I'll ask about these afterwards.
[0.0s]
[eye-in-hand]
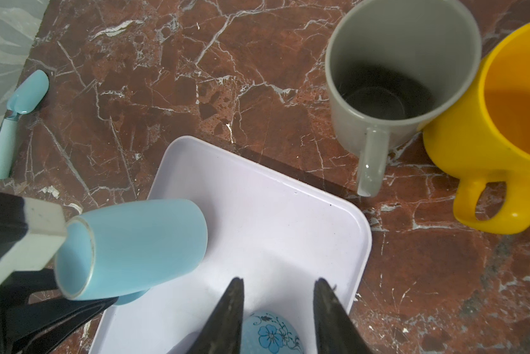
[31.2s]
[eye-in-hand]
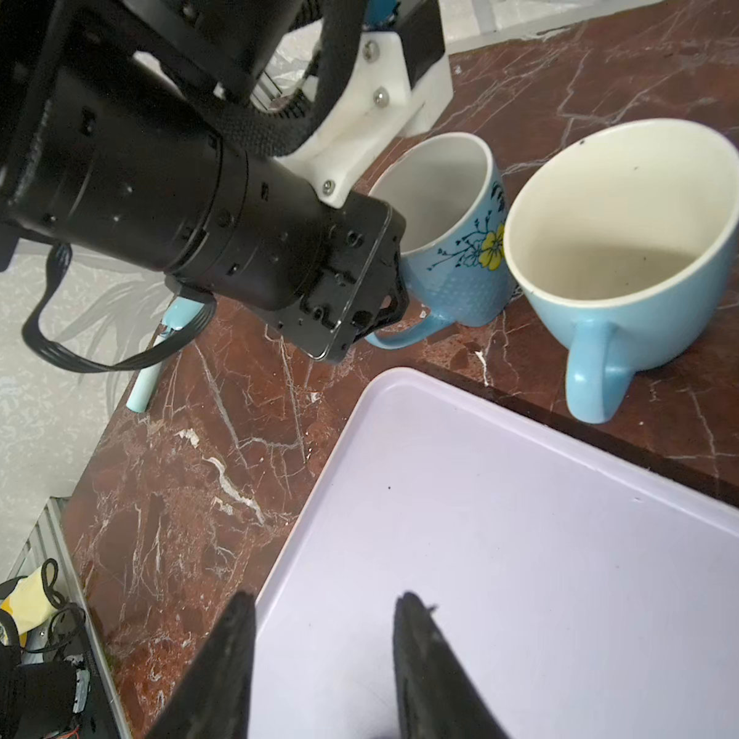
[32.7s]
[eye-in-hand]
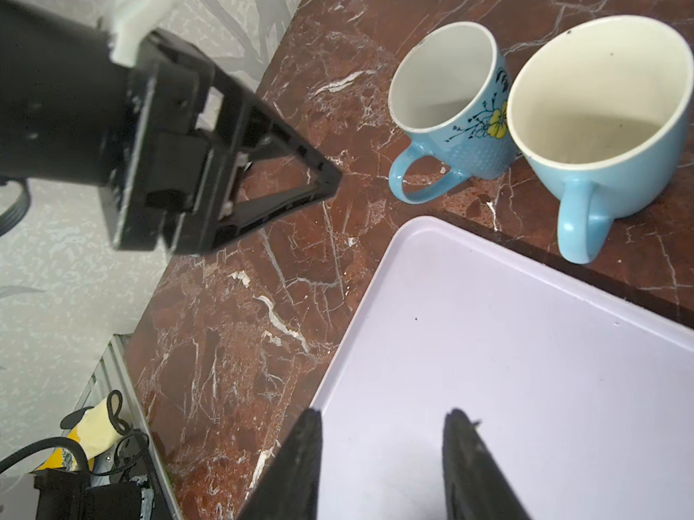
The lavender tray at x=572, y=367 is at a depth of twenty-four centimetres.
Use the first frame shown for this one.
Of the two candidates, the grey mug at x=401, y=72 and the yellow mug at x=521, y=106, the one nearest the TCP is the grey mug.
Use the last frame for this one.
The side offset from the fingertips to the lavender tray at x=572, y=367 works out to thirteen centimetres right.
